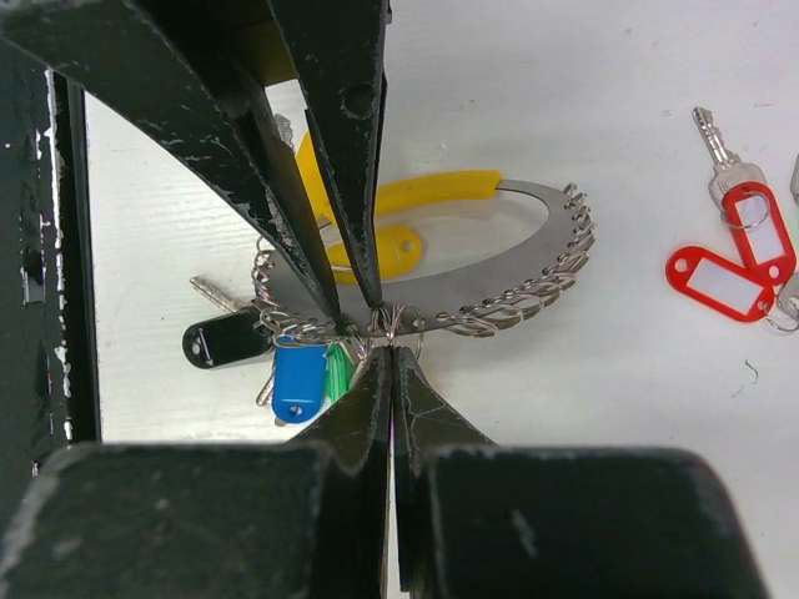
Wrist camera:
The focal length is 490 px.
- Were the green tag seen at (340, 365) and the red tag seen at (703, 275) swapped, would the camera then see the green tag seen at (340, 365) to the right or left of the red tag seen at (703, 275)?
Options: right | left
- right
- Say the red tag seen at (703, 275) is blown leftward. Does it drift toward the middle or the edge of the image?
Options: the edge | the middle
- the middle
